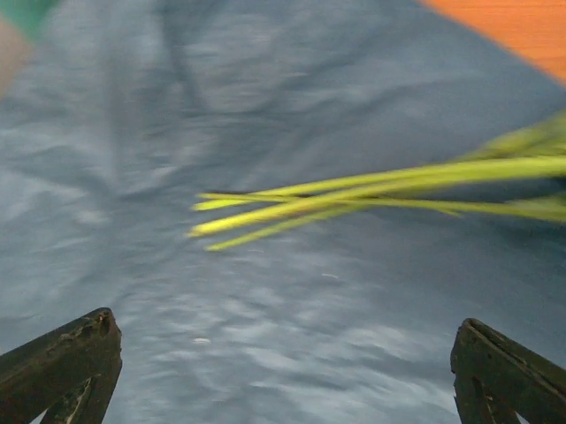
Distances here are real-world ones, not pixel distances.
### Please give distance of the spot at pixel <198, 367> from the spot at pixel <248, 384>.
2 inches

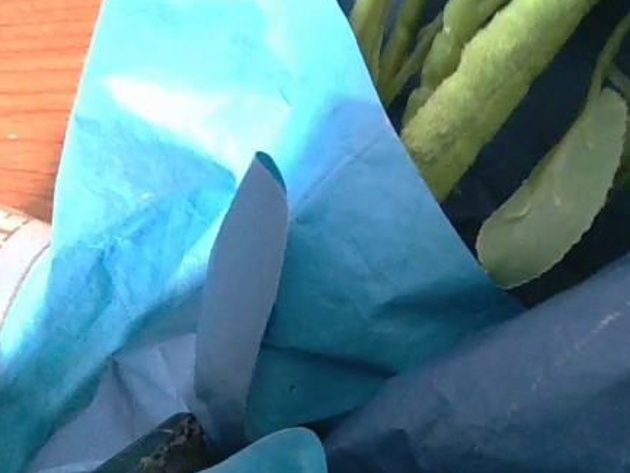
### Please give distance of the spot at pixel <541, 45> from the spot at pixel <195, 19>.
1. 3 inches
2. 5 inches
3. 1 inch
1.

